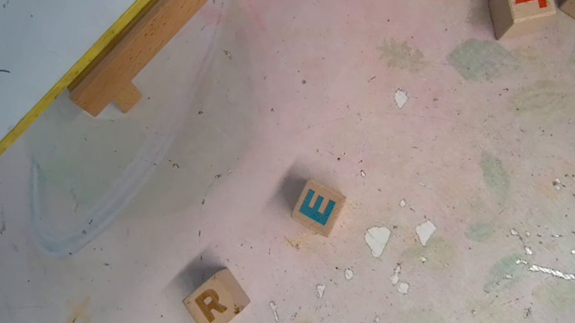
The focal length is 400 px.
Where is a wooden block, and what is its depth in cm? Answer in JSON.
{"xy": [219, 299], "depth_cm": 26.9}
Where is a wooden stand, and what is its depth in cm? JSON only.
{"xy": [99, 85], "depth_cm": 25.4}
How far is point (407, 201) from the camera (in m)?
0.294
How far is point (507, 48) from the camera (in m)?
0.297
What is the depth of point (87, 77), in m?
0.250
